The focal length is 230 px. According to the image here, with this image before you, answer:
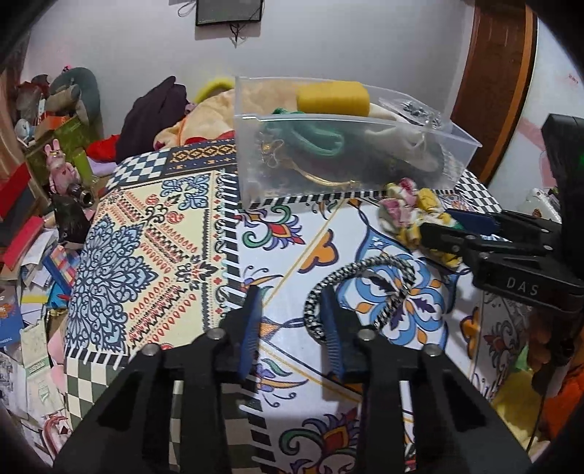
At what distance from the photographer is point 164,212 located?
16.9 centimetres

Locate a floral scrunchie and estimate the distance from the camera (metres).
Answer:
(412,208), 0.161 metres

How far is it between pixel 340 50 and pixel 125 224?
1697 mm

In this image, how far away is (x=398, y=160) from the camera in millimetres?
173

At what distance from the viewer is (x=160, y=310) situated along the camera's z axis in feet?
0.38

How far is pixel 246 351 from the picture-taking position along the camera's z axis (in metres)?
0.08

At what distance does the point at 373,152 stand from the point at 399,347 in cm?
14.3

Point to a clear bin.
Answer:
(350, 146)

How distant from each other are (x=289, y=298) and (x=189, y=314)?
0.199ft

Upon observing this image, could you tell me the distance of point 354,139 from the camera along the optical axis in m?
0.15

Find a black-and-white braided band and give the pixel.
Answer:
[365, 288]

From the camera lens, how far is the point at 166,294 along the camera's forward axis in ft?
0.40

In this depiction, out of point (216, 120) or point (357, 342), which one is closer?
point (357, 342)

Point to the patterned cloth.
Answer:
(153, 255)

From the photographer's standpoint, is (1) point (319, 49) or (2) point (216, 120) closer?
(2) point (216, 120)

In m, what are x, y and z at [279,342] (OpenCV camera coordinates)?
(-0.007, 0.057, 0.111)

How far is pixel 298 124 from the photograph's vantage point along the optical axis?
0.13m

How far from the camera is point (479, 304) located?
0.12 m

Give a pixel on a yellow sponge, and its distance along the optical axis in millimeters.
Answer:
[332,98], 154 millimeters

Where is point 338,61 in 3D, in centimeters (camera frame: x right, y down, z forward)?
(32.8, -123.6, 121.8)

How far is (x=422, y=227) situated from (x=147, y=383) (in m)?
0.18
